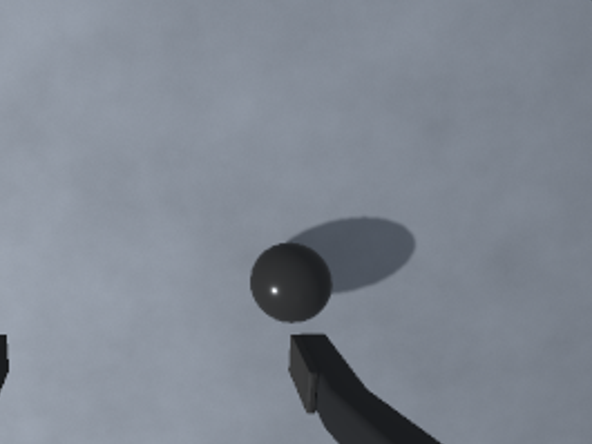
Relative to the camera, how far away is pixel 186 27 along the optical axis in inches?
11.20

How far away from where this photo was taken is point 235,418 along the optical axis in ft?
1.147

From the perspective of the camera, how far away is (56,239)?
0.296m

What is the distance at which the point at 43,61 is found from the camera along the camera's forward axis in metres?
0.270

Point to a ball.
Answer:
(291, 282)

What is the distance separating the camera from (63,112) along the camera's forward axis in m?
0.279
